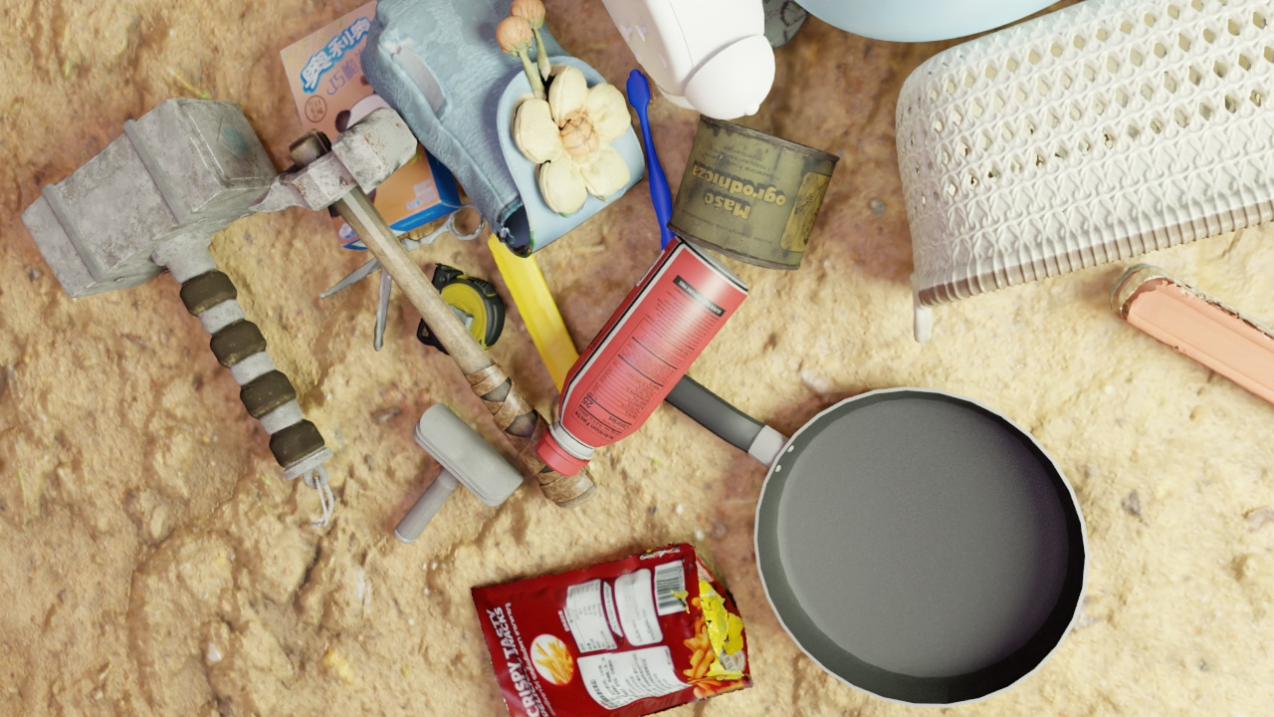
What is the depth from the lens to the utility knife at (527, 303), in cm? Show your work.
Opposite edges: (490, 235), (563, 386)
Real size across the line of sight ≈ 12.0 cm
Size in pixels = √((563 - 490)² + (386 - 235)²) = 168 px
Focal length ≈ 910 px
Depth = focal length · real size / size in pixels = 910 · 12.0 / 168 = 65.0 cm
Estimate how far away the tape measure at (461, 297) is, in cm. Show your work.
Opposite edges: (468, 275), (445, 353)
Real size across the line of sight ≈ 6.0 cm
Size in pixels = √((468 - 445)² + (353 - 275)²) = 81 px
Depth = focal length · real size / size in pixels = 910 · 6.0 / 81 = 67.4 cm
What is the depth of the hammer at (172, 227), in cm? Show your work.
Opposite edges: (54, 183), (326, 523)
Real size across the line of sight ≈ 33.4 cm
Size in pixels = √((326 - 54)² + (523 - 183)²) = 435 px
Depth = focal length · real size / size in pixels = 910 · 33.4 / 435 = 69.9 cm
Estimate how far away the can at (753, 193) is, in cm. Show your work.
Opposite edges: (682, 175), (817, 216)
Real size across the line of sight ≈ 8.8 cm
Size in pixels = √((817 - 682)² + (216 - 175)²) = 141 px
Depth = focal length · real size / size in pixels = 910 · 8.8 / 141 = 56.8 cm
